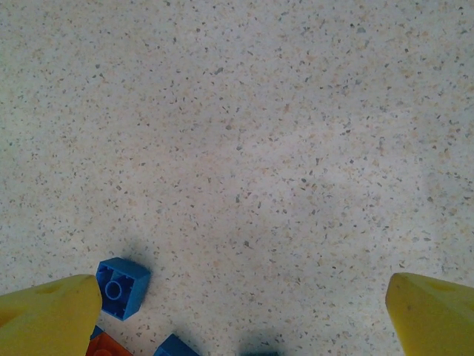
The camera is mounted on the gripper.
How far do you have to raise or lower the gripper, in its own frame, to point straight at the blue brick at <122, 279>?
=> down 79mm
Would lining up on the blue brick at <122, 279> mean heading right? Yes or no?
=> no
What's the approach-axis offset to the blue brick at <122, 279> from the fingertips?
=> about 81mm
